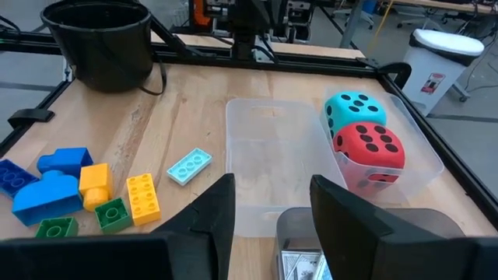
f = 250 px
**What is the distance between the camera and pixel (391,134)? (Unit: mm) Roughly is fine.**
361 millimetres

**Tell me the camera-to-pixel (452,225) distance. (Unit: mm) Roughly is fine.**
261 millimetres

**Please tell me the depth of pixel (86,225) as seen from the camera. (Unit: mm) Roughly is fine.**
301 millimetres

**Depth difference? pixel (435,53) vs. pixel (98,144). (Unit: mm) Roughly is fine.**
1344 millimetres

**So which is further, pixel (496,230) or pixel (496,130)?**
Pixel (496,130)

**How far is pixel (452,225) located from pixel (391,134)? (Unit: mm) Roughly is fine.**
142 millimetres

